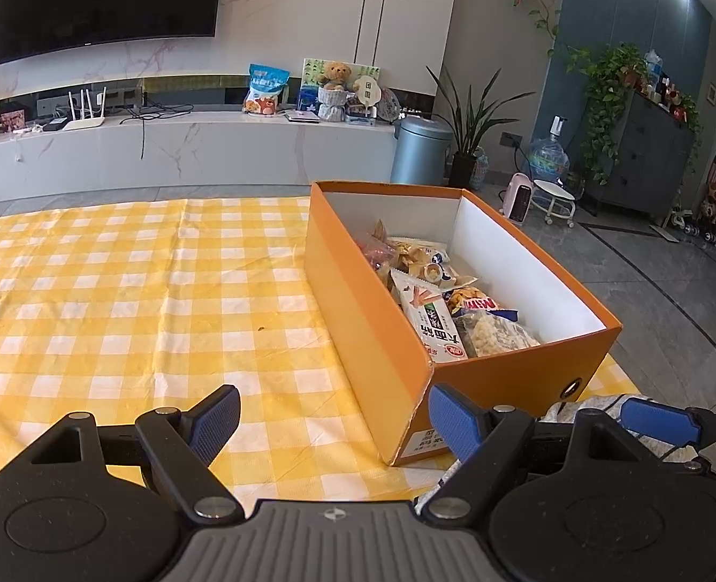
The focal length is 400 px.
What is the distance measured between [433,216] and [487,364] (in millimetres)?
302

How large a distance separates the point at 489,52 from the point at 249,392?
90.41 inches

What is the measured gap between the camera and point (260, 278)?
0.46 metres

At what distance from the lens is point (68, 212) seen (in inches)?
20.14

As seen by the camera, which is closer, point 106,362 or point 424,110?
point 106,362

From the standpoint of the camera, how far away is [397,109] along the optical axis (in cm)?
190.1

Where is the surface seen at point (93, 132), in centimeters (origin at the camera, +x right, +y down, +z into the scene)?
(-112.1, -68.9, 134.2)

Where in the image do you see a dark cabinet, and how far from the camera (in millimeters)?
[653,153], 2246 millimeters

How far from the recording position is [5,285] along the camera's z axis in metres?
0.35

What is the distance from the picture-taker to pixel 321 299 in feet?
1.37

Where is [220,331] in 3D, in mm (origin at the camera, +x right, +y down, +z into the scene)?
(-135, 39, 376)

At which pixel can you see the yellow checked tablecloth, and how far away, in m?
(91, 303), 0.367 m

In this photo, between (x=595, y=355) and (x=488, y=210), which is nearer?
(x=595, y=355)

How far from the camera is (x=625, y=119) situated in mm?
2032

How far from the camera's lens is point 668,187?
249.2 centimetres

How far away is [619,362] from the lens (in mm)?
1103

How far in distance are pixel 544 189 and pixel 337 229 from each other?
6.453 feet

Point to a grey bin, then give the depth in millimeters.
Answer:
[420,150], 1655 millimeters

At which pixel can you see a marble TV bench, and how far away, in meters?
(161,148), 1.491 meters

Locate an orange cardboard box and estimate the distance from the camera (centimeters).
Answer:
(370,324), 30.6 centimeters

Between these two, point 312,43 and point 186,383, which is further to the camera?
point 312,43

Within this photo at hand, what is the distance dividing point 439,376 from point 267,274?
0.953 ft
